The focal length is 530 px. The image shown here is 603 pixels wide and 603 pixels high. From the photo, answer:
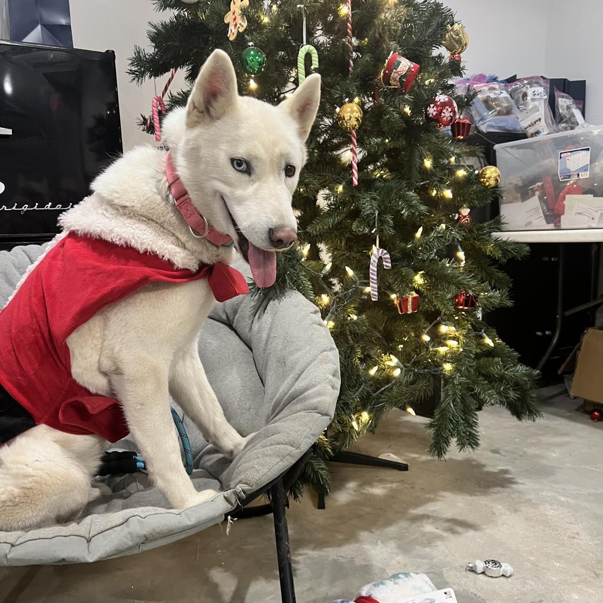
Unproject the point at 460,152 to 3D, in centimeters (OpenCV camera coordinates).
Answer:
(53, -50, 175)

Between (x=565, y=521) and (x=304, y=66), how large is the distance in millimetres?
1508

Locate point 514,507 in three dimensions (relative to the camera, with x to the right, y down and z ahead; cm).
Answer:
(65, 62, 159)

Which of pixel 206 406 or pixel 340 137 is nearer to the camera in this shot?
pixel 206 406

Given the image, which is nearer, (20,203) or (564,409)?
(20,203)

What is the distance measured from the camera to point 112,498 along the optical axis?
3.53 feet

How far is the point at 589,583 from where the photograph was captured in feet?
4.07

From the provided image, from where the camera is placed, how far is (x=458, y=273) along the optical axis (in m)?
1.63

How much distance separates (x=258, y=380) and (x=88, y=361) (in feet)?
1.69

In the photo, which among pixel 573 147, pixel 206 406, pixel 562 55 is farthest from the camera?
pixel 562 55

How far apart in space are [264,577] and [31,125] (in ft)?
5.18

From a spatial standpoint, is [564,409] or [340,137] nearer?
[340,137]

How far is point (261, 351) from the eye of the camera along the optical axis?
1.33 metres

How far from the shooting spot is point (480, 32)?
312 centimetres

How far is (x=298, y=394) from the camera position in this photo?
106 centimetres

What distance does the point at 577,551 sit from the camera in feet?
4.47

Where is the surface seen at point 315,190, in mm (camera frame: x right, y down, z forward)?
(45, -349, 1652)

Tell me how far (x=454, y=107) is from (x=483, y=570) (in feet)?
4.19

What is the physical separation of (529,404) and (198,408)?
3.83 ft

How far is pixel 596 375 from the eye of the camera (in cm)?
232

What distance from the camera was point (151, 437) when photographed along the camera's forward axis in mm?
926

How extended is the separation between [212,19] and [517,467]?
178 centimetres

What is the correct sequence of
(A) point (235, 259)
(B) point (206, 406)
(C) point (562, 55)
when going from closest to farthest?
(B) point (206, 406) → (A) point (235, 259) → (C) point (562, 55)
